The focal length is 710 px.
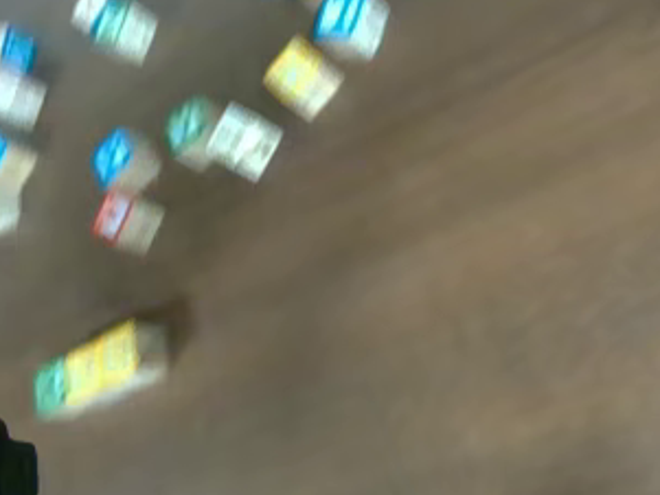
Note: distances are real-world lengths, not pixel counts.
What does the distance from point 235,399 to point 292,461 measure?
0.055m

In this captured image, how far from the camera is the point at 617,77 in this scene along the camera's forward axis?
37.9 centimetres

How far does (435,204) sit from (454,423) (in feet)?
0.406

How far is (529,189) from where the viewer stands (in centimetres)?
39.0

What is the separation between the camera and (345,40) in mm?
448

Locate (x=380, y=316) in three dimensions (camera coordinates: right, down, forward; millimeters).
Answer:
(30, 40, 417)

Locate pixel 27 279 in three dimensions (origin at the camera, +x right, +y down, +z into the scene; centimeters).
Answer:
(-23.8, 2.4, 57.3)

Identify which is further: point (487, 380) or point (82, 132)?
point (82, 132)

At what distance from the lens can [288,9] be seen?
1.668 ft

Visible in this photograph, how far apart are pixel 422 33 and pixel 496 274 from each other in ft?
0.545

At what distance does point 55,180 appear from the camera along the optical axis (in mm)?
585

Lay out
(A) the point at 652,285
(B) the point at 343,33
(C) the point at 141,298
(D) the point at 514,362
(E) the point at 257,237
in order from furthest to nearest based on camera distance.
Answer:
1. (C) the point at 141,298
2. (E) the point at 257,237
3. (B) the point at 343,33
4. (D) the point at 514,362
5. (A) the point at 652,285

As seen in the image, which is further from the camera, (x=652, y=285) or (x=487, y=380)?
(x=487, y=380)

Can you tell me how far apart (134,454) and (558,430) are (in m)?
0.275

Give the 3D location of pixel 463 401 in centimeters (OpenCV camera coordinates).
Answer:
(7.2, 8.2, 38.2)

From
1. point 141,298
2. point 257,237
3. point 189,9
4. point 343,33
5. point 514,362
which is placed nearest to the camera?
point 514,362

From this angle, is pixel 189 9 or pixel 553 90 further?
pixel 189 9

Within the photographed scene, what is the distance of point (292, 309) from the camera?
0.447 meters

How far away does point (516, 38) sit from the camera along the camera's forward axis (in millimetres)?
415

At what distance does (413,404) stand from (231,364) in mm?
126

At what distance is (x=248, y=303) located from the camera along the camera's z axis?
46.4 centimetres

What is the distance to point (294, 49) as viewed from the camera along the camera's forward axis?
1.489 feet
